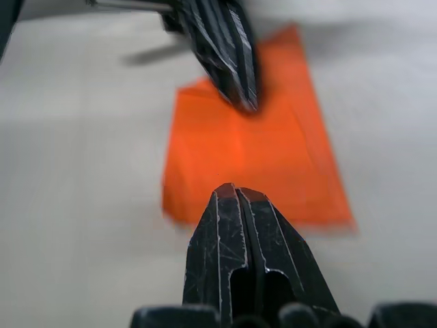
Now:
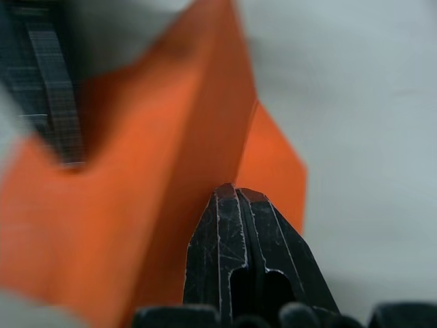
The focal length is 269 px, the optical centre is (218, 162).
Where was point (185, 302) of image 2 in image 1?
on the gripper
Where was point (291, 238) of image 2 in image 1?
on the gripper
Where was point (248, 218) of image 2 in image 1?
on the gripper
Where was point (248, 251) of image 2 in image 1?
on the gripper
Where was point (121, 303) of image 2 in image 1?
out of view
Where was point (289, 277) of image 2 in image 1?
on the gripper
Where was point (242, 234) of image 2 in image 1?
on the gripper
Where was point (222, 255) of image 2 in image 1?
on the gripper
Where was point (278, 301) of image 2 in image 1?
on the gripper
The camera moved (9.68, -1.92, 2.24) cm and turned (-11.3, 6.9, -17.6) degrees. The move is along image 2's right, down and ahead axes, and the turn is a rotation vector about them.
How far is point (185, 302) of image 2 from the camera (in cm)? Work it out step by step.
Match in image 1: it moves with the camera, so can't triangulate
Estimated depth ≈ 5.5 cm
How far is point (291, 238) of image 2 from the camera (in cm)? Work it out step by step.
Match in image 1: it moves with the camera, so can't triangulate
Estimated depth ≈ 6.7 cm
